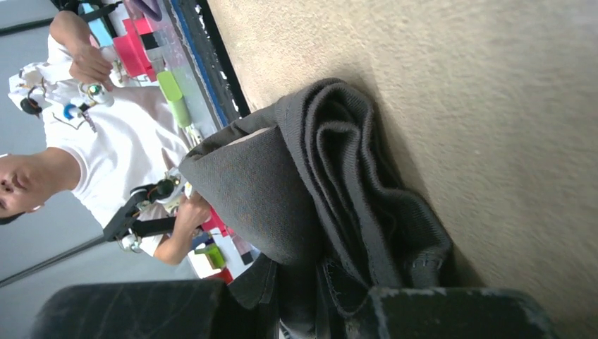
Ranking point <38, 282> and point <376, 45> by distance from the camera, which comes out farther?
point <38, 282>
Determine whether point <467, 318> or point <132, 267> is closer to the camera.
point <467, 318>
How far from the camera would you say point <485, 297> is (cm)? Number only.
3.3
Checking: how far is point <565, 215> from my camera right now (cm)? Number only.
4.2
